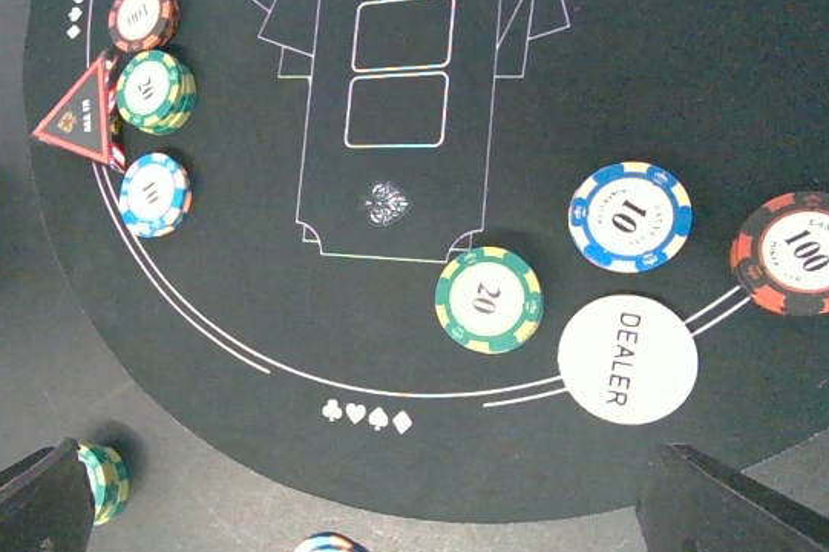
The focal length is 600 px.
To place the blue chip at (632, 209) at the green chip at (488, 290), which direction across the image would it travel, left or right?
Left
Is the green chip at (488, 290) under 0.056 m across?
Yes
